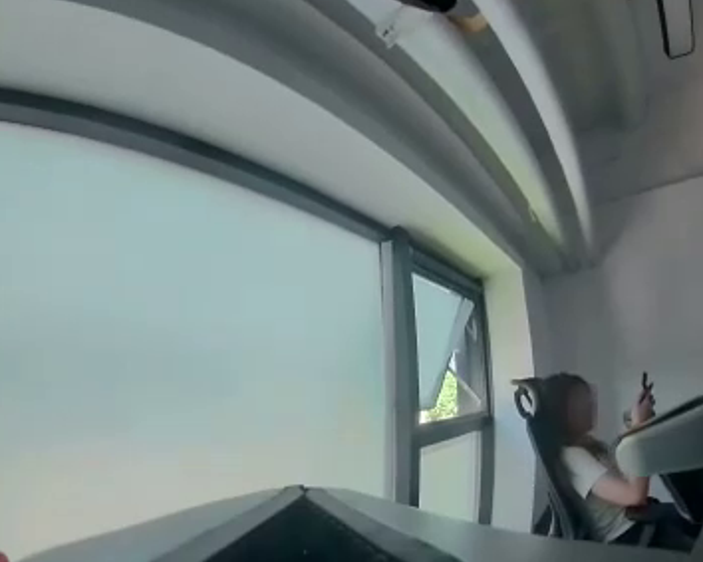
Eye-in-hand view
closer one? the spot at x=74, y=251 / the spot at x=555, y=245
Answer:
The spot at x=74, y=251 is in front.
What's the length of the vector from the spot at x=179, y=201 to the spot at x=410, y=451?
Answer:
45.1 in or so.
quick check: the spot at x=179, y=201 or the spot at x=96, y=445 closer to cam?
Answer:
It's the spot at x=96, y=445.
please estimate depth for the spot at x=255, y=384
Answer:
Estimated at 30.5 in.
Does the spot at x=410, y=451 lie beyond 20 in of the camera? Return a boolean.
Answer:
true
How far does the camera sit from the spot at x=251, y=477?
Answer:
26.5 in, roughly.
